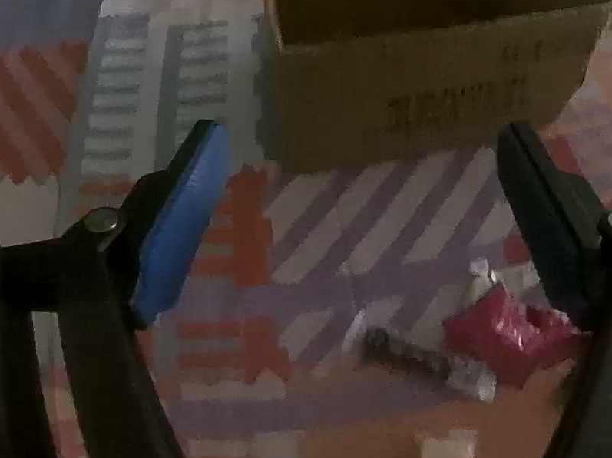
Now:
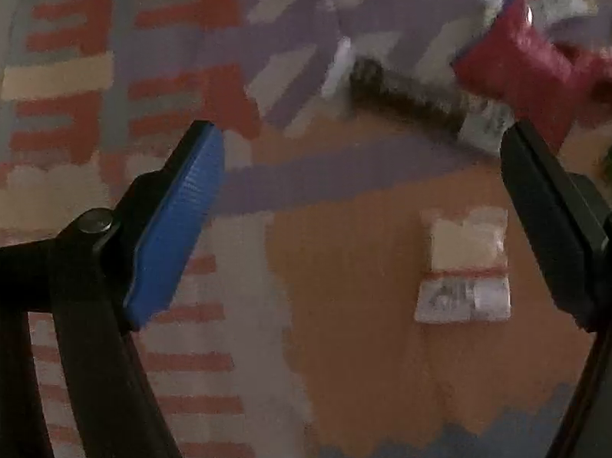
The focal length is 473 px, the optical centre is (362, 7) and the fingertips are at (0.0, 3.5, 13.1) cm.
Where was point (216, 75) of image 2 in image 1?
[252, 325]
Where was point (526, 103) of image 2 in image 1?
[498, 364]
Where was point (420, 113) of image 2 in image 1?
[416, 366]
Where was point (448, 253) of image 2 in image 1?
out of view
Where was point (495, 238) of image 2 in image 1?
[468, 449]
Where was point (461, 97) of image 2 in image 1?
[448, 358]
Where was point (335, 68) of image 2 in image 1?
[351, 333]
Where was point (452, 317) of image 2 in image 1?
out of view
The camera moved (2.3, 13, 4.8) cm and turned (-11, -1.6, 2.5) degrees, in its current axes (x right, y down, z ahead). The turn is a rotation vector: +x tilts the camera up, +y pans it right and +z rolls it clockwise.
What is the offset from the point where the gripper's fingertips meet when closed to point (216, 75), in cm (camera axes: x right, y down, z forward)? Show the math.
Same point in image 1: (252, 325)
Lens distortion: too large to triangulate
Depth by eye ≈ 25.9 cm
Right of the camera ≈ -8.3 cm
Down from the camera ≈ 3.9 cm
Offset = (right, down, depth) - fingertips = (-8.3, 3.9, 25.9) - (0.0, 3.5, 13.1) = (-8.3, 0.4, 12.8) cm
Between the fingers? no
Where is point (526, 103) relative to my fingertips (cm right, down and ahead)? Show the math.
Same point in image 1: (498, 364)
Lens distortion: too large to triangulate
Depth by eye ≈ 21.9 cm
Right of the camera ≈ 8.1 cm
Down from the camera ≈ 4.8 cm
Offset = (right, down, depth) - fingertips = (8.1, 4.8, 21.9) - (0.0, 3.5, 13.1) = (8.1, 1.3, 8.8) cm
Between the fingers? no
